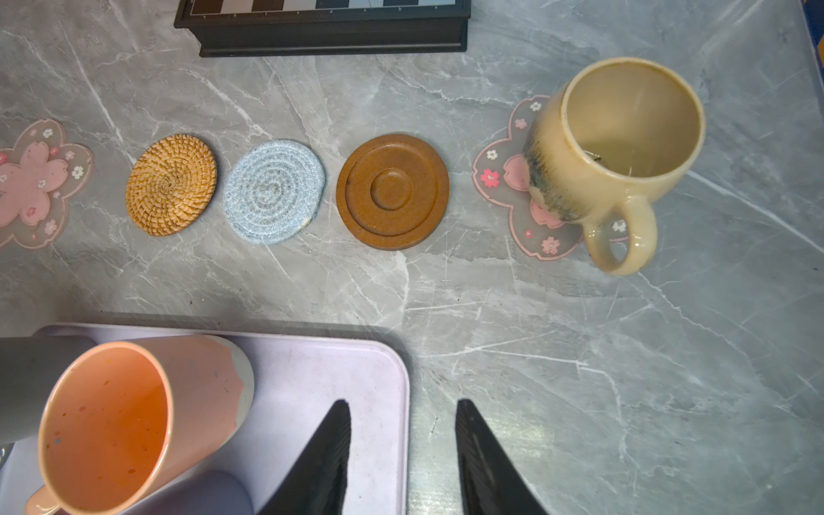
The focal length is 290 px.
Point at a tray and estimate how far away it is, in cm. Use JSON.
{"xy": [310, 372], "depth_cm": 25.7}
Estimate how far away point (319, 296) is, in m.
0.274
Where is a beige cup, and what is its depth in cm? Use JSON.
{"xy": [616, 136], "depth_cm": 24.2}
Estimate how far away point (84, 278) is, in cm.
30.4
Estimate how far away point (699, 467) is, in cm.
21.6
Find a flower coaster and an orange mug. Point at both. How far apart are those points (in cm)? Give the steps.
Flower coaster: at (547, 238), depth ≈ 25.9 cm
Orange mug: at (150, 401), depth ≈ 23.8 cm
Offset across the image ≈ 36.0 cm
Depth offset = 25.9 − 23.8 = 2.1 cm
Total distance = √(offset across the image² + depth offset²) = √(36.0² + 2.1²) = 36.1 cm
